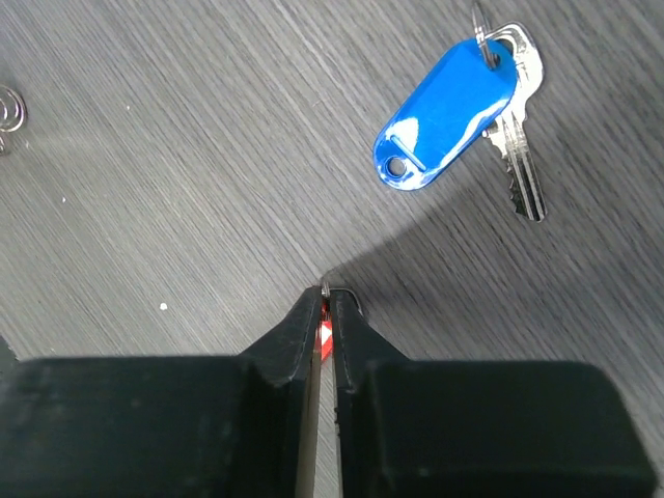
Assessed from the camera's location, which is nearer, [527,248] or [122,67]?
[527,248]

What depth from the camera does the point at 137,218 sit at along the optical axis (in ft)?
0.637

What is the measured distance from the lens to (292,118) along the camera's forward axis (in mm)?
141

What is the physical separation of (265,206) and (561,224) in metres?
0.102

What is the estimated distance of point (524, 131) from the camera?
0.366ft

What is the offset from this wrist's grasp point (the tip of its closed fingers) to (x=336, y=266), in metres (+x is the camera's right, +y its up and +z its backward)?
(0.004, 0.011, -0.004)

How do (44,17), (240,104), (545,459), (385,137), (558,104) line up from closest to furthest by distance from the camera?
1. (545,459)
2. (558,104)
3. (385,137)
4. (240,104)
5. (44,17)

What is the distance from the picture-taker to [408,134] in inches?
4.80

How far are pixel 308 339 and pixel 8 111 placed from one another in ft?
0.731

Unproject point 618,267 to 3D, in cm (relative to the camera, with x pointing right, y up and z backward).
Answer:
(8.0, -0.5, -11.2)

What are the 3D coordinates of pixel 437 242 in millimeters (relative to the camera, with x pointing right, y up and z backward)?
(34, 2, -133)

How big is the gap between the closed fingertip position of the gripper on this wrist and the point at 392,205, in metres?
0.042

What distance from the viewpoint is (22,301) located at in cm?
27.4

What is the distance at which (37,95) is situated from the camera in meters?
0.197

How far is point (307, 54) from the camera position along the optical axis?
13.1 centimetres

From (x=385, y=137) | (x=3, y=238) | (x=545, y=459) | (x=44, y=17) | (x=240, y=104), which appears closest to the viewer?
(x=545, y=459)

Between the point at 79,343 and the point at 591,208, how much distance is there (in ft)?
0.942

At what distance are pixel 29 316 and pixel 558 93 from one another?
1.085ft

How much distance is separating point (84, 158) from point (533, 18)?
0.650 ft

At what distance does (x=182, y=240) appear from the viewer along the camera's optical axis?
0.609ft

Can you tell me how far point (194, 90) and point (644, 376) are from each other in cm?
17.9

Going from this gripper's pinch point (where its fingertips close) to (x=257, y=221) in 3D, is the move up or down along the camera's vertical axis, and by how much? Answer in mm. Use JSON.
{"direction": "up", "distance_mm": 29}

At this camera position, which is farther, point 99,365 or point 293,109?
point 293,109

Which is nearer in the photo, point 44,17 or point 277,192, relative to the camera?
point 277,192

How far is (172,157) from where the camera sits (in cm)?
17.2

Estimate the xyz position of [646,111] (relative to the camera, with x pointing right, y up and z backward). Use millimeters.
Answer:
(77, 34, -99)

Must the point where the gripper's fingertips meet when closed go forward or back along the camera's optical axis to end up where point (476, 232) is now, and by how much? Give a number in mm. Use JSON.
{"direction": "back", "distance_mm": 23}
